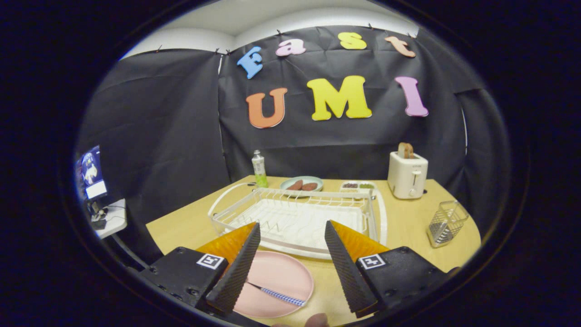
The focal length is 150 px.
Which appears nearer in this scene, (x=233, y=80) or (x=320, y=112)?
(x=320, y=112)

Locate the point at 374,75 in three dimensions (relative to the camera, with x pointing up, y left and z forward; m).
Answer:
(0.655, -0.496, 0.620)

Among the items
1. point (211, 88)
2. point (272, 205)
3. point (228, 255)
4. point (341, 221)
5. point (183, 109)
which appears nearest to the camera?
point (228, 255)

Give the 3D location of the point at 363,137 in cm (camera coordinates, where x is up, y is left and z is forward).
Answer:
(19.4, -39.0, 75.3)

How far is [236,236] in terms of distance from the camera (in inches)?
4.28

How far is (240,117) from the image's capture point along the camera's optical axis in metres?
0.960

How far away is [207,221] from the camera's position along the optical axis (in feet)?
1.317

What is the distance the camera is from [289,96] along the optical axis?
834 mm

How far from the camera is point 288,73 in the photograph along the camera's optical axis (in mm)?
790

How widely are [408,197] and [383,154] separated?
389 millimetres

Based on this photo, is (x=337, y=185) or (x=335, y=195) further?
(x=337, y=185)

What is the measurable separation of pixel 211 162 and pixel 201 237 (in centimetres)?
75.8

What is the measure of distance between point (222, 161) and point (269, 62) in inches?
37.24

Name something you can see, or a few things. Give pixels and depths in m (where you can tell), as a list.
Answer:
- spoon [279, 295]
- dish rack [295, 218]: 0.416 m
- pink plate [283, 277]

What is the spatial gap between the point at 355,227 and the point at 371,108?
733mm

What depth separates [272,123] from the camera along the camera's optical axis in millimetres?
914

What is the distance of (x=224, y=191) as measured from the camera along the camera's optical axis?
70.1 centimetres

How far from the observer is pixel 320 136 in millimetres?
837
